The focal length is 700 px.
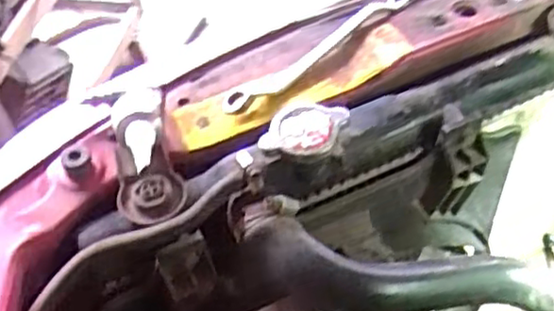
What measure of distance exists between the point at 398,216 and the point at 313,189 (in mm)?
69

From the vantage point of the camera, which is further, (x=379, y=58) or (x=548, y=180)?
(x=548, y=180)

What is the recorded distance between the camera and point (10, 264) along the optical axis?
0.435 meters

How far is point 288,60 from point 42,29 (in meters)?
1.447

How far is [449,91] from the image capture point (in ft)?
1.694

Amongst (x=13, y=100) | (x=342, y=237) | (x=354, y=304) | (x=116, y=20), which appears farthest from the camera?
(x=116, y=20)

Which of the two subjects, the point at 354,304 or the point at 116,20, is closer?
the point at 354,304

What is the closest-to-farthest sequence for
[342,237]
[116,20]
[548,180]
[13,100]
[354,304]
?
[354,304]
[342,237]
[548,180]
[13,100]
[116,20]

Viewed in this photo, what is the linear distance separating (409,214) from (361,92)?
0.096 m

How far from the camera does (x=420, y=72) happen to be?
522 millimetres

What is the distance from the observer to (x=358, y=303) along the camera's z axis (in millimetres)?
442

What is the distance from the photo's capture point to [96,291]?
1.512 ft

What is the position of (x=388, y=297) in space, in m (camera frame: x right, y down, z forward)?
(0.071, 0.090, 0.442)

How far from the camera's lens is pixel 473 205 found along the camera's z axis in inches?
23.17

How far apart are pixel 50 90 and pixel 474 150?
4.010ft

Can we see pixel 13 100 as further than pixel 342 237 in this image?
Yes

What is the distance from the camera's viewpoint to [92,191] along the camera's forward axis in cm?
46.9

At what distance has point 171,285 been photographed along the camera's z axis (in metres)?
0.458

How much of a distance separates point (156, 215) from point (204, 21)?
1792 millimetres

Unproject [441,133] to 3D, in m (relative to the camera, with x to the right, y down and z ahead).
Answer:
(0.117, -0.016, 0.497)

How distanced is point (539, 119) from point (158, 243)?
364 millimetres

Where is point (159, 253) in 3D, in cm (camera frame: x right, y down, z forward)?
(-7.5, 6.2, 44.4)

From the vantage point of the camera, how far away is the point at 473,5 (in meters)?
0.556
